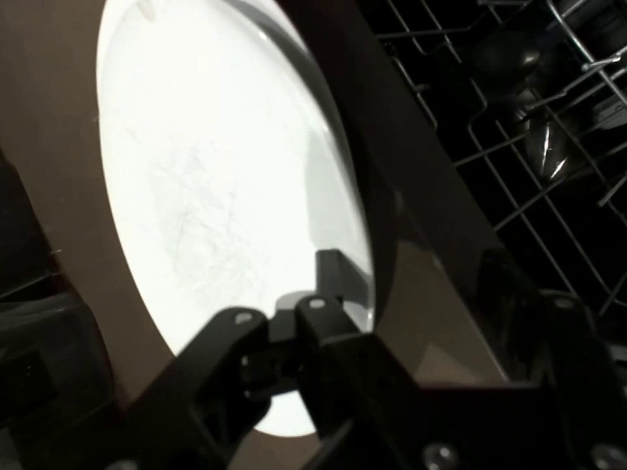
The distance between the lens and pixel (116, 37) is 225 mm.
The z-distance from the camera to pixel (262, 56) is 160 mm.
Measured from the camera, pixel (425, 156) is 186 mm away.
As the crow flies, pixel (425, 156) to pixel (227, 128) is 78 mm.
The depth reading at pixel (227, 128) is 188 mm.
